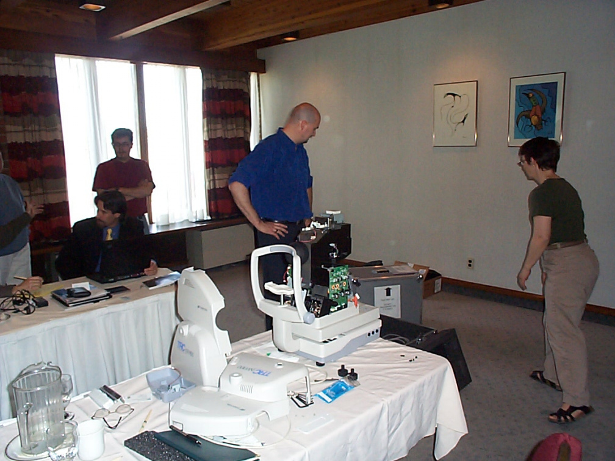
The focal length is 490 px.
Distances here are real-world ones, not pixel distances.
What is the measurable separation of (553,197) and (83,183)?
155 inches

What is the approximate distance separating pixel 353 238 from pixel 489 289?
155 centimetres

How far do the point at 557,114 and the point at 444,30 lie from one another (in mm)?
1247

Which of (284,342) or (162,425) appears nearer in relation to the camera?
(162,425)

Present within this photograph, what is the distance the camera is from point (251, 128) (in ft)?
19.5

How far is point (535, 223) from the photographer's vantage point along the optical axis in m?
2.44

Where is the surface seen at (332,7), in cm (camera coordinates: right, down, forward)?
(19, -176, 386)

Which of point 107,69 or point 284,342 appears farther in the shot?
point 107,69

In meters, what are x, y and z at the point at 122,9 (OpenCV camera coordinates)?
(-1.57, -1.88, 4.17)

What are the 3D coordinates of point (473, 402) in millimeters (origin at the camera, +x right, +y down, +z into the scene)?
(896, 929, 2639)

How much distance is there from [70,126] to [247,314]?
2338mm

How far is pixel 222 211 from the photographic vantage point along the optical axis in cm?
558

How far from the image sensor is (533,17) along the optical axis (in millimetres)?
3805

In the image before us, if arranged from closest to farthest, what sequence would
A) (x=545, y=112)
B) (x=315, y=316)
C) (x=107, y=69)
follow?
(x=315, y=316)
(x=545, y=112)
(x=107, y=69)

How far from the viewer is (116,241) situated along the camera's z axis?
2.75m

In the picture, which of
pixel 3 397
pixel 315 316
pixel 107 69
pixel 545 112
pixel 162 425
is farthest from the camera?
pixel 107 69

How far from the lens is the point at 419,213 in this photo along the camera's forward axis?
4703 mm

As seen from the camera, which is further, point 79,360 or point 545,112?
point 545,112

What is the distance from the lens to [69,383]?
1451mm

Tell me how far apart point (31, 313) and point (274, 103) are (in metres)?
4.14

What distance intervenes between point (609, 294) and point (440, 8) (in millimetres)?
2669

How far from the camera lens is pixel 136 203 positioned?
14.2ft

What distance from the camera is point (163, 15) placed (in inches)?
147
